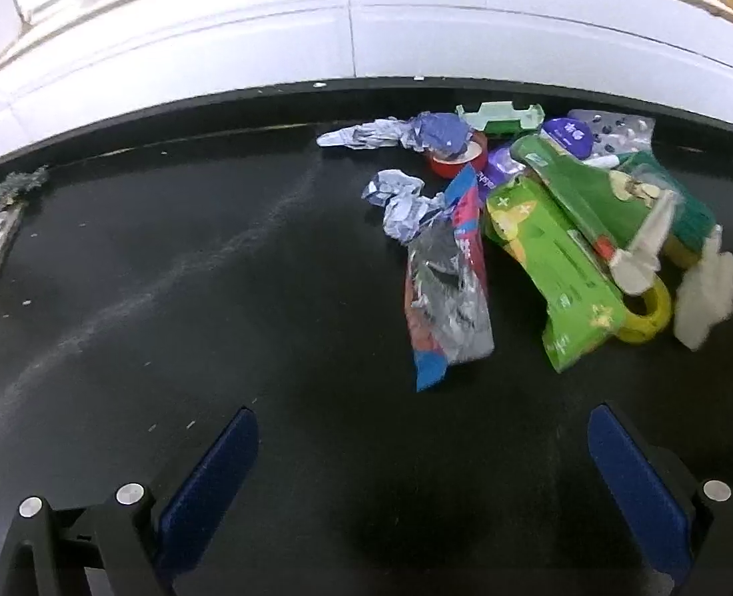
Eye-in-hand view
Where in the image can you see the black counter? (184, 327)
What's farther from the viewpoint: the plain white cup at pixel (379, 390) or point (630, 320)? Plain white cup not found.
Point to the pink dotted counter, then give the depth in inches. Not in the image.
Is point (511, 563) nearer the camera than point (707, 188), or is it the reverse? Point (511, 563).
